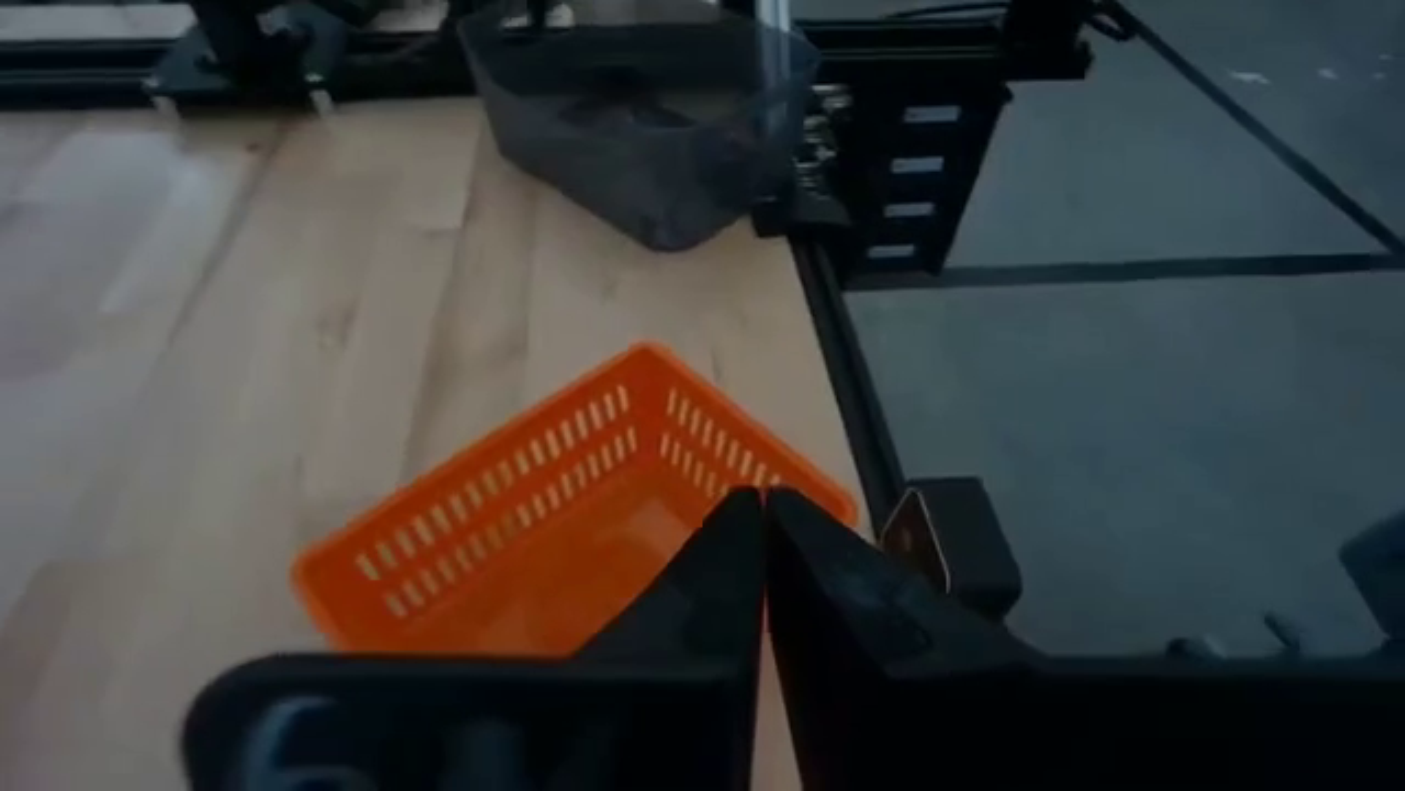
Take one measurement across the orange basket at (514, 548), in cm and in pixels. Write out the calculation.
Actual size ≈ 15.9 cm
Opposite edges: (319, 628), (763, 426)
Size in the image = sqrt((763 - 319)^2 + (628 - 426)^2) = 488 px
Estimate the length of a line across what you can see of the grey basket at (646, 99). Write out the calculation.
Actual size ≈ 20.0 cm
Opposite edges: (490, 125), (800, 125)
Size in the image = 800 - 490 = 310 px
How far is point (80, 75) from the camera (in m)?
0.52
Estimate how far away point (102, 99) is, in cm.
51.8
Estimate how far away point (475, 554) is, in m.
0.28
